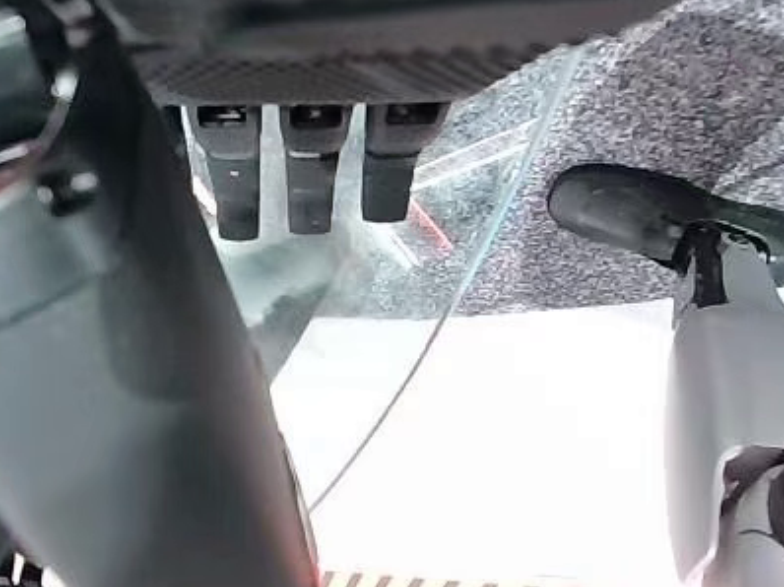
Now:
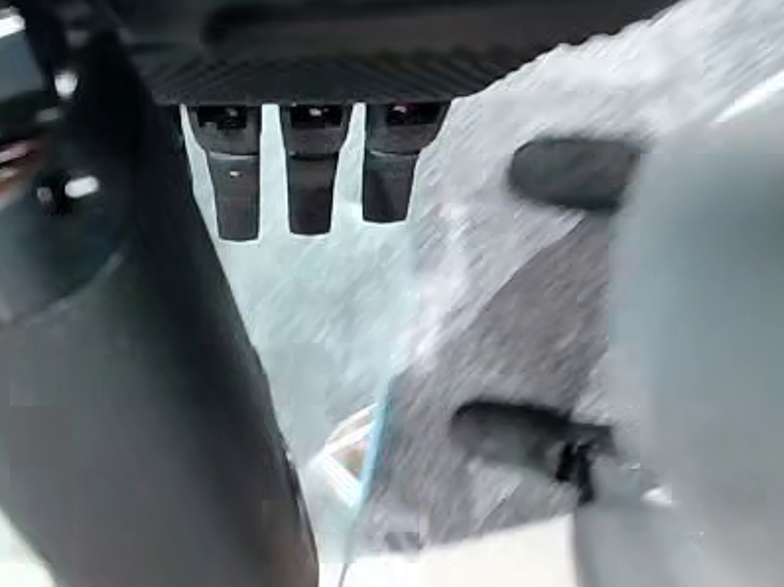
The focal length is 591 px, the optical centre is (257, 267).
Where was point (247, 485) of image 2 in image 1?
on the gripper
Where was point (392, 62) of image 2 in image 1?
on the gripper
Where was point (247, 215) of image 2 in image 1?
on the gripper
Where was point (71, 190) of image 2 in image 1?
moved
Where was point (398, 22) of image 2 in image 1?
on the gripper
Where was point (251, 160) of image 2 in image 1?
on the gripper
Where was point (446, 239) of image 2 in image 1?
out of view
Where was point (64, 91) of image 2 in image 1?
on the gripper
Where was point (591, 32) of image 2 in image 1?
on the gripper
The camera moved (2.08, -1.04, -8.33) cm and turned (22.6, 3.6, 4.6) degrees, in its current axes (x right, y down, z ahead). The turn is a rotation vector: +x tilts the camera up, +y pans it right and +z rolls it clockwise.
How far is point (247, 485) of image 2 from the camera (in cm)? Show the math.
Same point in image 1: it moves with the camera, so can't triangulate
Depth ~ 9.6 cm
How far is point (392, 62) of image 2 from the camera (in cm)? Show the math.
Same point in image 1: it moves with the camera, so can't triangulate
Depth ~ 7.7 cm
